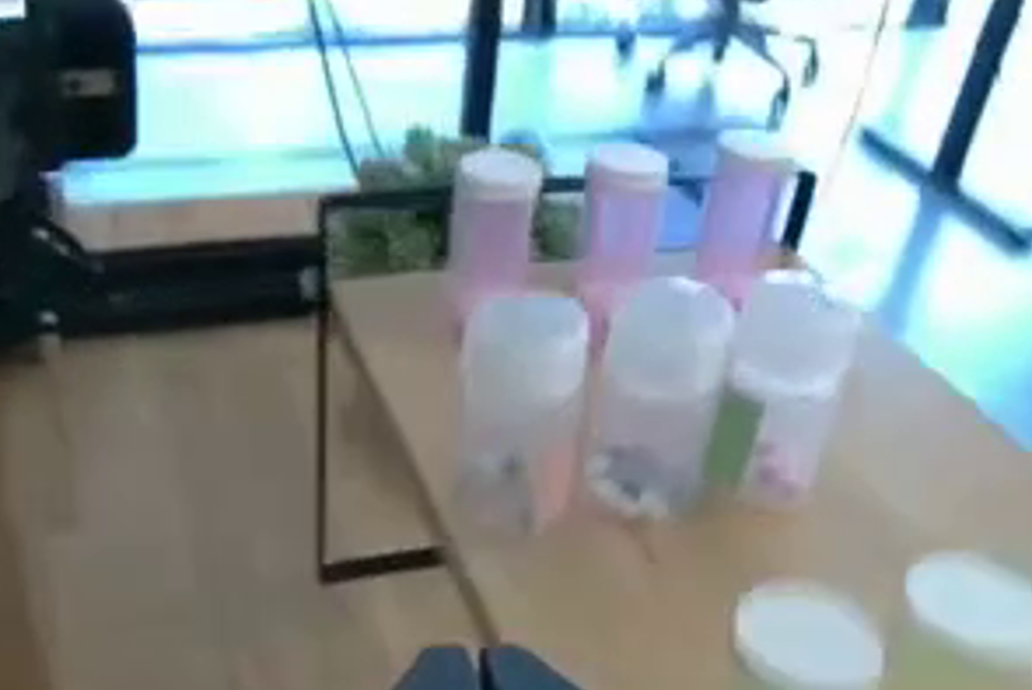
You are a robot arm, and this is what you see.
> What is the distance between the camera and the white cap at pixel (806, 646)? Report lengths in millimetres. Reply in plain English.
The white cap at pixel (806, 646) is at a depth of 202 millimetres.
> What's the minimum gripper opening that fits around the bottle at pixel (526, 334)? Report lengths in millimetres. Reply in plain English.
The bottle at pixel (526, 334) has a width of 31 millimetres.
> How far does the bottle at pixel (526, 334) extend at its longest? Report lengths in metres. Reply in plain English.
The longest visible dimension of the bottle at pixel (526, 334) is 0.067 metres.
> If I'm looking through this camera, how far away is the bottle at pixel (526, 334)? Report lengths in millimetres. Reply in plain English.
The bottle at pixel (526, 334) has a depth from the camera of 283 millimetres.
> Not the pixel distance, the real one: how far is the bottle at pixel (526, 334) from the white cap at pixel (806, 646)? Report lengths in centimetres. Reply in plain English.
As the crow flies, the bottle at pixel (526, 334) to the white cap at pixel (806, 646) is 11.2 centimetres.
